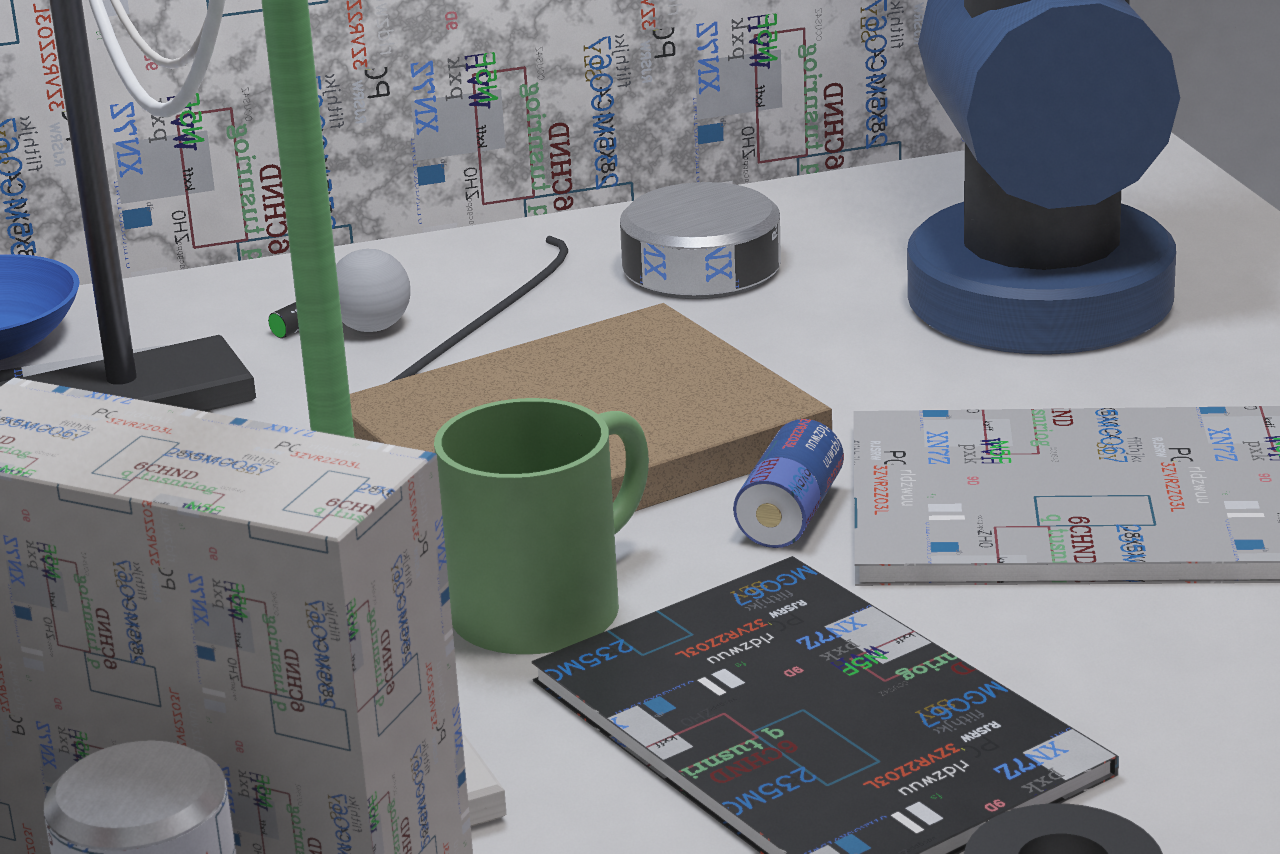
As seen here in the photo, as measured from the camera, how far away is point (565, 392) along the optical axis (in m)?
1.270

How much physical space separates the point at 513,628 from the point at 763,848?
0.172m

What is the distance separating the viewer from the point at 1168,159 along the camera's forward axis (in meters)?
1.555

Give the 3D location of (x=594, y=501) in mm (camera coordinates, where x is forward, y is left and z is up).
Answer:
(1086, 18, -30)

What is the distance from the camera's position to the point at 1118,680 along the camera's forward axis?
1.062 m

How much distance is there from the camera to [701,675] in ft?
3.486

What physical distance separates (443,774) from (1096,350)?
0.566 meters

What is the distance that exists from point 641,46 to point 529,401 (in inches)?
22.15

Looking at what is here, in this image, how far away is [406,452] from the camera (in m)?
0.830

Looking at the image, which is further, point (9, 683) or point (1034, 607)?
point (1034, 607)

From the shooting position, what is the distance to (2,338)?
4.429ft

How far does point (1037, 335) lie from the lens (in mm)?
1322

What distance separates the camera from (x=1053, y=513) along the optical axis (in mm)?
1164

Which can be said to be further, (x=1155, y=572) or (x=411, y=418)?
(x=411, y=418)

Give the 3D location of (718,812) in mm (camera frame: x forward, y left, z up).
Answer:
(991, -29, -142)

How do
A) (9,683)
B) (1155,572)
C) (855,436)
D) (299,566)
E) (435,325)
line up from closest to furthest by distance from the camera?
(299,566) → (9,683) → (1155,572) → (855,436) → (435,325)

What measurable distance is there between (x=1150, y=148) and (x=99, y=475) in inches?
25.23
